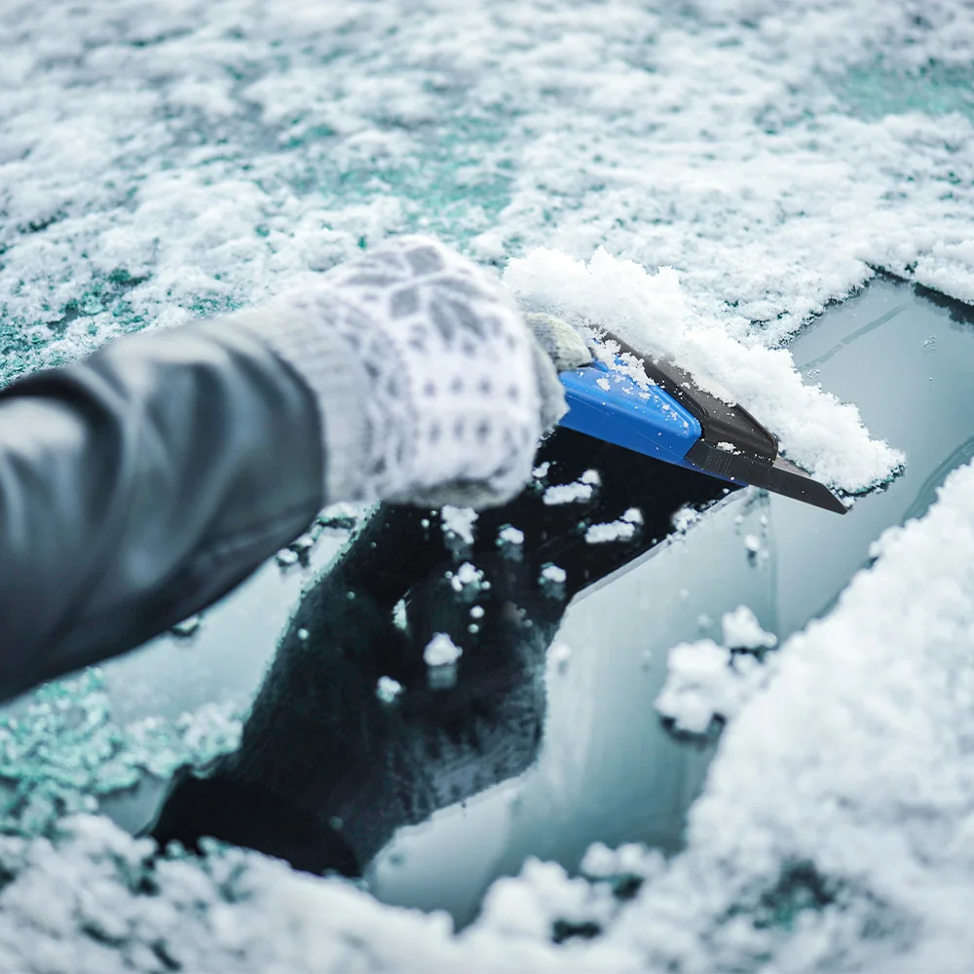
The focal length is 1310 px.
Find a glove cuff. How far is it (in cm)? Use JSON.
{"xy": [326, 390], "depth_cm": 44.6}
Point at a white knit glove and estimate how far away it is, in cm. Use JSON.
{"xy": [418, 377], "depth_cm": 45.8}
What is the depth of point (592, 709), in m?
0.526
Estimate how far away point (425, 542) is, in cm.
57.7
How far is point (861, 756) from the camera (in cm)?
49.9
